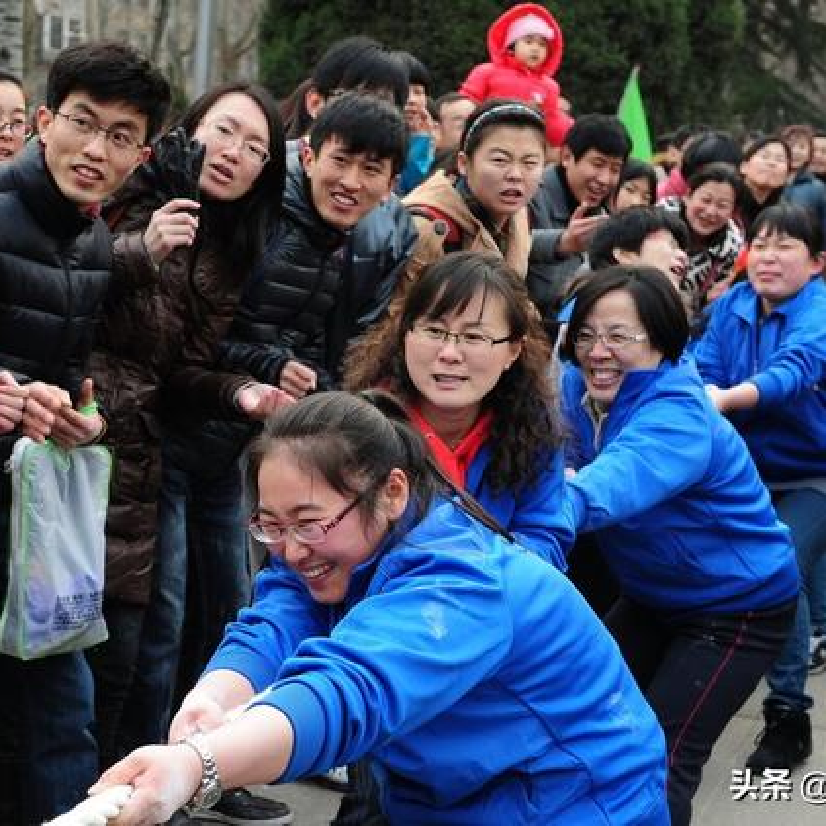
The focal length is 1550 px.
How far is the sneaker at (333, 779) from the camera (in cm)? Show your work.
Edge pixels: (312, 782), (349, 776)
True size across the line of sight ≈ 11.0 cm
Size in the image = √((349 - 312)² + (782 - 776)²) = 37 px
Distance from the camera = focal length × true size / size in the image = 1550 × 11.0 / 37 = 460.8 cm
